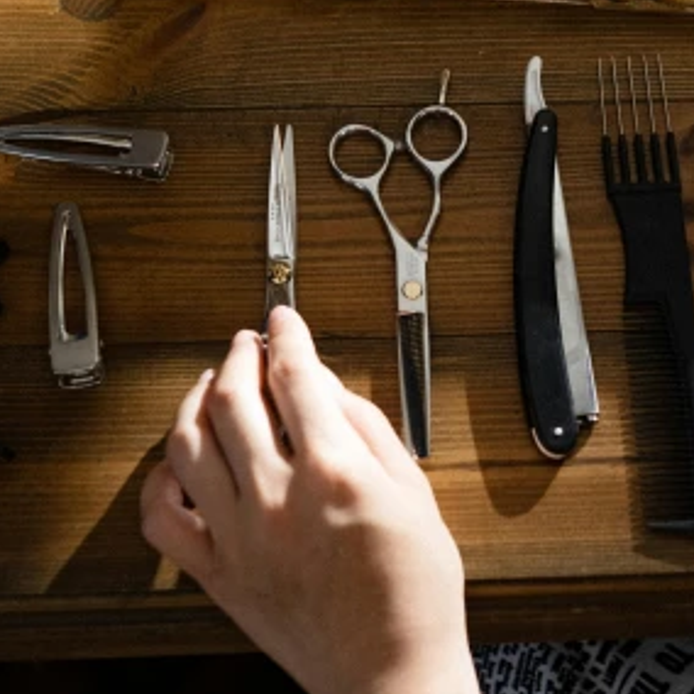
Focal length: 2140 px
Give me the range from the camera to the silver duckbill clip located at (64, 343). around 86.2 centimetres
camera to the black teasing comb with metal pins located at (658, 314) distance pls around 90.0 centimetres
What's nearer the camera in this picture, point (299, 551) or point (45, 116)? point (299, 551)
What's the straight distance from point (299, 551) over to the black teasing comb with metal pins located at (658, 314)? around 18.5 centimetres
Find the distance between the silver duckbill clip located at (64, 343) and point (74, 343). around 0.4 centimetres
